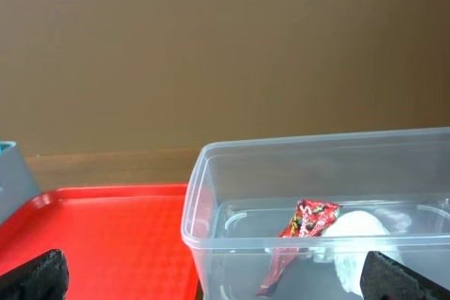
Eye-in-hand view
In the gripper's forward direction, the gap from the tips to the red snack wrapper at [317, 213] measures 21.2 cm.
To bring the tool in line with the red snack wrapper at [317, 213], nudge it right.
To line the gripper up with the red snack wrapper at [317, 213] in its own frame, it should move 11.3 cm to the right and 13.3 cm down.
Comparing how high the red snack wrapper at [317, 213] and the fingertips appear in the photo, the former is higher.
